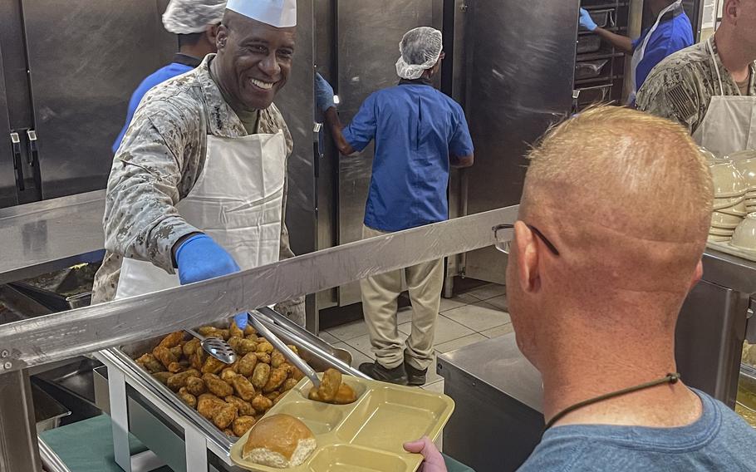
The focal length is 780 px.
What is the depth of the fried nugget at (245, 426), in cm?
150.3
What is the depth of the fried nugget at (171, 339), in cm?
177.9
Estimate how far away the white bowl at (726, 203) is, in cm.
187.9
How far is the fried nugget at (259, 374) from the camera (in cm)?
165.9
